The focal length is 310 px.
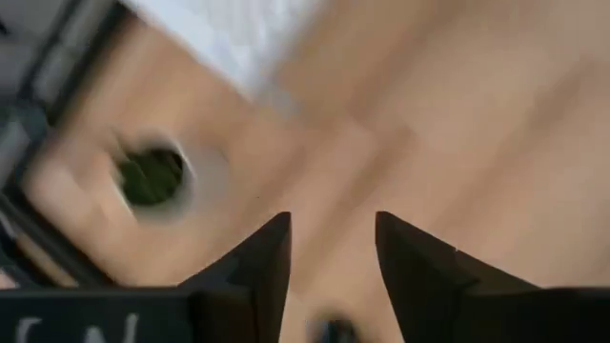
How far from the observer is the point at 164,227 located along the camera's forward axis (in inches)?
13.47

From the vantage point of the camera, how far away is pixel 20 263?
1.190ft

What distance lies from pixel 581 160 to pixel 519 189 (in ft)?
0.184

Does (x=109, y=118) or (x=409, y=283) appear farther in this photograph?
(x=109, y=118)

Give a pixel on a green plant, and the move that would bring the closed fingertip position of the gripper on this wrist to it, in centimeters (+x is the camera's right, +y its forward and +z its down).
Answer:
(152, 176), offset (-14.3, 15.5, -1.7)

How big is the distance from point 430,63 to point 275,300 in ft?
0.918

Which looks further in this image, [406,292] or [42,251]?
[42,251]

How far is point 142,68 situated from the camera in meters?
0.338

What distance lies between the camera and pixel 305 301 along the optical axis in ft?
1.049

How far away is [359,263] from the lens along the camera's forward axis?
30.9 centimetres

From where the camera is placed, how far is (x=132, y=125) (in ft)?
1.127

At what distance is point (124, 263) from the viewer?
13.88 inches

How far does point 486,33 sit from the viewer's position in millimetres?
279

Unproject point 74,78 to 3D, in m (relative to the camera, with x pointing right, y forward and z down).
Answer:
(-0.264, 0.347, -0.109)

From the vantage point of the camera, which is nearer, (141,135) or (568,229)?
(568,229)

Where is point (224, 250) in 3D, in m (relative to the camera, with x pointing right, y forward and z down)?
(-0.089, 0.332, 0.081)

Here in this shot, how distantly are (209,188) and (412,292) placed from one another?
22.5 cm

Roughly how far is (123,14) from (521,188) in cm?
44.1
